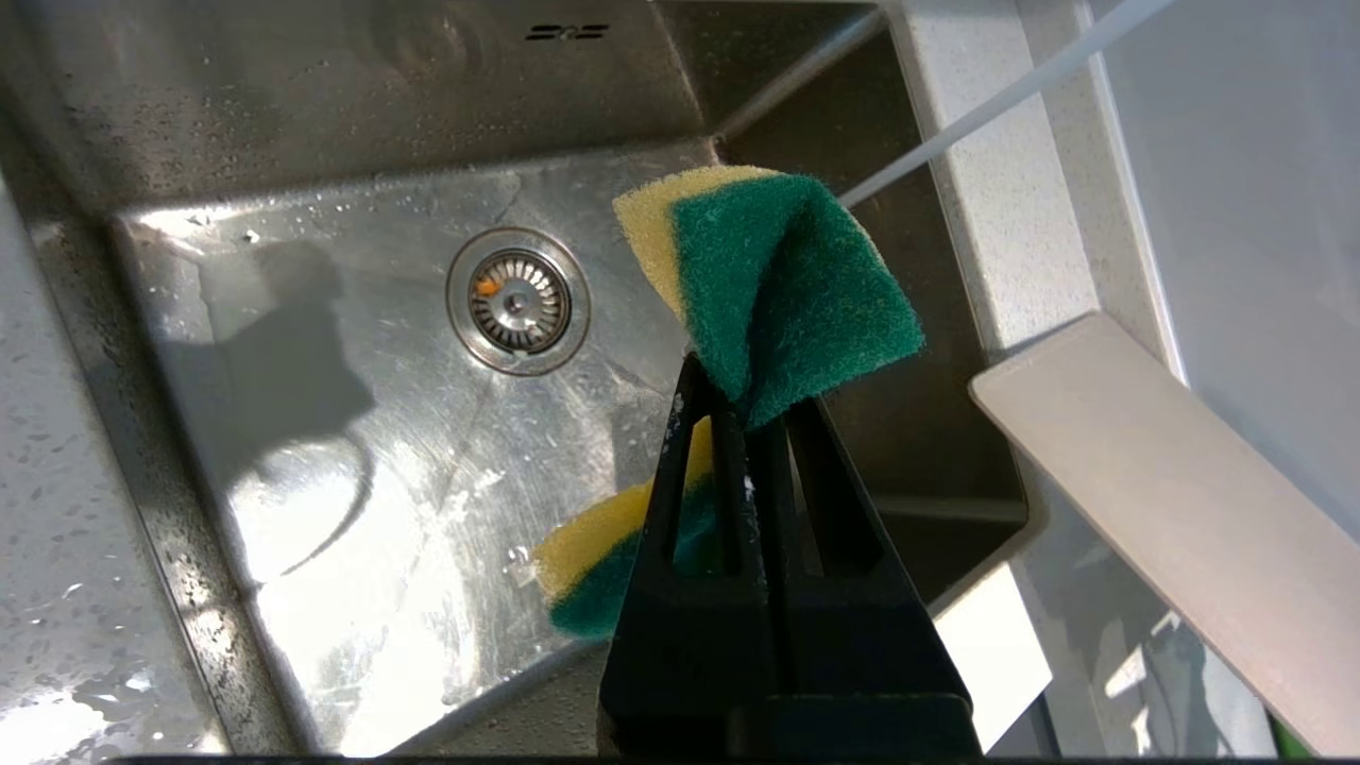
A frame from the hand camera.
Depth reading at the green-and-yellow sponge located at (758, 256)?
11.4cm.
Planning a pinch grasp: is the drain located at (516, 295) narrower than the 18cm finger gap? Return a boolean.
True
Checking: how far is the drain located at (516, 295) from my camera right now?
54.8cm.
